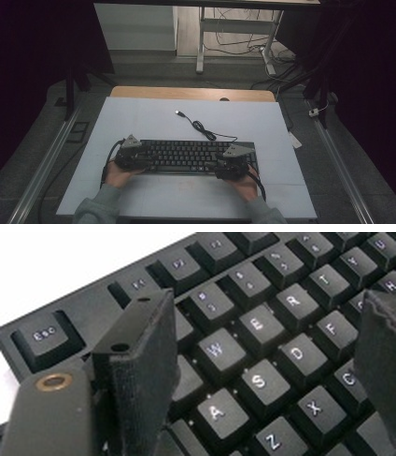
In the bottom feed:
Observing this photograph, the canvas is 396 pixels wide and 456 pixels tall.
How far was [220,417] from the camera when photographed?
0.398ft

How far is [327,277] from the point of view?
5.92 inches

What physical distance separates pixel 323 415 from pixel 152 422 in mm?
62

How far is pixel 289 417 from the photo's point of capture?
0.410 feet

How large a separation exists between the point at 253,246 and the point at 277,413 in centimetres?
7.4

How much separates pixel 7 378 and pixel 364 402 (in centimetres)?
13.3

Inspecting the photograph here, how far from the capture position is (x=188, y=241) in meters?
0.162

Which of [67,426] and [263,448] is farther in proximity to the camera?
[263,448]

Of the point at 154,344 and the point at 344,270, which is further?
the point at 344,270

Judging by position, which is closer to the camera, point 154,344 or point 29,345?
point 154,344

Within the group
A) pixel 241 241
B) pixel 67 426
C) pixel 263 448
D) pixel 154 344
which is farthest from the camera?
pixel 241 241

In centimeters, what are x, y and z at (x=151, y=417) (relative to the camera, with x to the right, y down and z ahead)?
(-1.1, 1.8, 9.0)

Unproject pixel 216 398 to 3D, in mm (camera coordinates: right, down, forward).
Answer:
(6, 18, 125)

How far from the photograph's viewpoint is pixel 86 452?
6.3 centimetres

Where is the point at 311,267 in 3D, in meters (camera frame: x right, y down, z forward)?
(0.050, -0.033, 0.157)

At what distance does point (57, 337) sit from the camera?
0.134 meters

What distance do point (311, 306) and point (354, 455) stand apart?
2.30 inches

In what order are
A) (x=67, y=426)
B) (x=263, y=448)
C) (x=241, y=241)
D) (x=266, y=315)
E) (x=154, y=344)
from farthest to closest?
(x=241, y=241) → (x=266, y=315) → (x=263, y=448) → (x=154, y=344) → (x=67, y=426)

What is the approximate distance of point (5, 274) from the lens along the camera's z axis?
174 millimetres

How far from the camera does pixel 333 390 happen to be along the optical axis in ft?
0.425

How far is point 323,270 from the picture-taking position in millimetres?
152

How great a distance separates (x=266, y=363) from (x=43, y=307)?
85 millimetres

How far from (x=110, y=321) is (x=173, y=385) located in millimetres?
41
